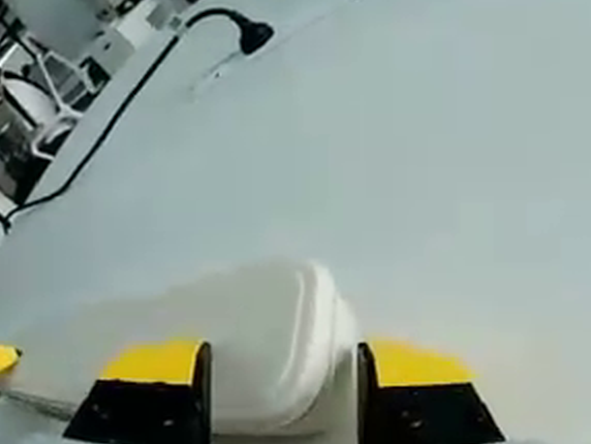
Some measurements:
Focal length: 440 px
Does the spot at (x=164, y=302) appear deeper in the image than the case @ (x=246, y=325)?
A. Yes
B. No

A

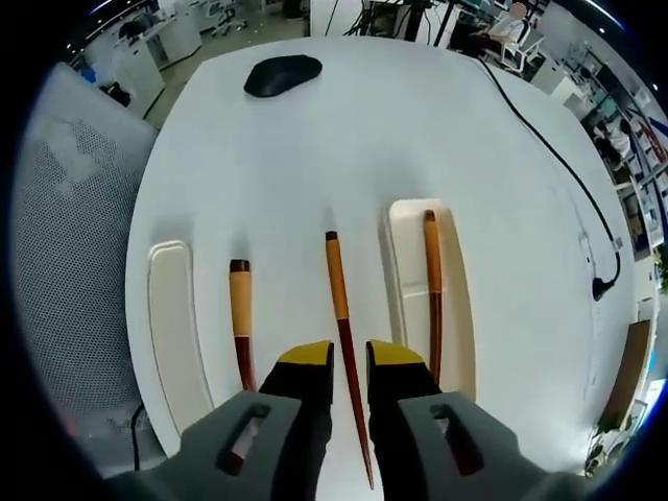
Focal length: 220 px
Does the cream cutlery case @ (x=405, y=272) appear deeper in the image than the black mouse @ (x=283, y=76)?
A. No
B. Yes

A

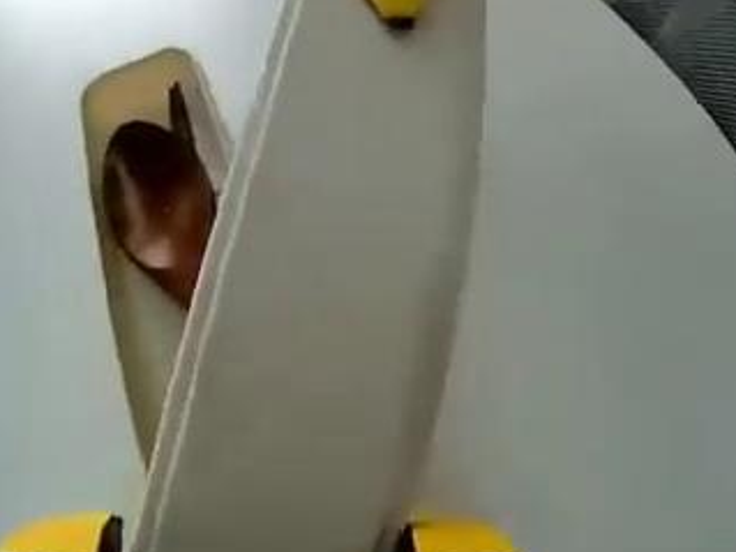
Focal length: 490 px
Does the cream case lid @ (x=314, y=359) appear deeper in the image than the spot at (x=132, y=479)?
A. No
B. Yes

A

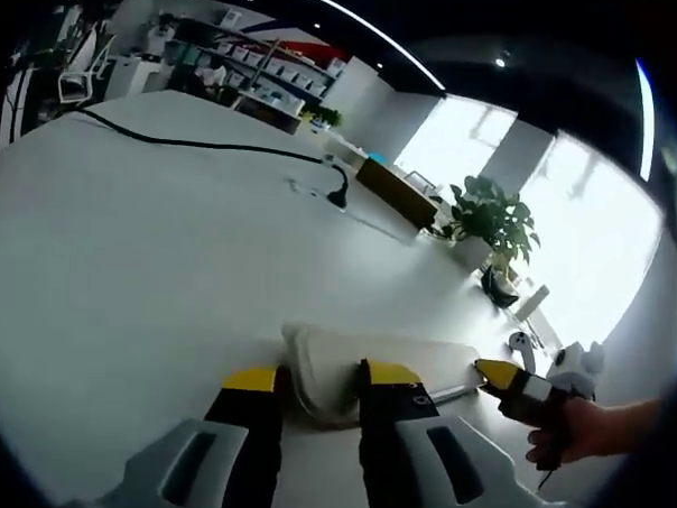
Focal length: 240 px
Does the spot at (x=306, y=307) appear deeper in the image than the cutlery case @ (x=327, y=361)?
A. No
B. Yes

B

